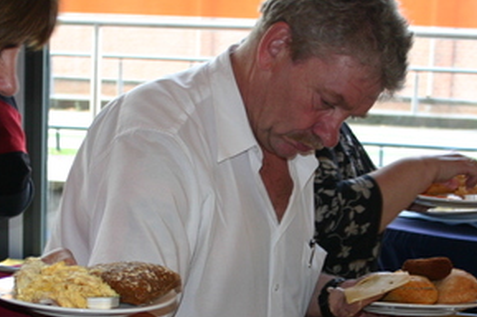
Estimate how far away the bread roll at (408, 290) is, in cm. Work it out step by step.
Endpoints: (384, 296), (438, 299)
Physical size ~ 10.4 cm
Size in pixels = sqrt((438 - 384)**2 + (299 - 296)**2) = 54 px
Focal length ~ 950 px
Distance from the camera = focal length * physical size / size in pixels = 950 * 10.4 / 54 = 183.0 cm
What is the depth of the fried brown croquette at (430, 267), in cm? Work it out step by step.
Endpoints: (401, 269), (452, 269)
Physical size ~ 11.0 cm
Size in pixels = 452 - 401 = 51 px
Distance from the camera = focal length * physical size / size in pixels = 950 * 11.0 / 51 = 204.9 cm
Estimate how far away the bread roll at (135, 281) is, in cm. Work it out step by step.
Endpoints: (94, 274), (178, 274)
Physical size ~ 10.0 cm
Size in pixels = 178 - 94 = 84 px
Distance from the camera = focal length * physical size / size in pixels = 950 * 10.0 / 84 = 113.1 cm
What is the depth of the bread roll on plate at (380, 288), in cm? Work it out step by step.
Endpoints: (344, 297), (409, 275)
Physical size ~ 12.6 cm
Size in pixels = sqrt((409 - 344)**2 + (297 - 275)**2) = 69 px
Distance from the camera = focal length * physical size / size in pixels = 950 * 12.6 / 69 = 173.5 cm
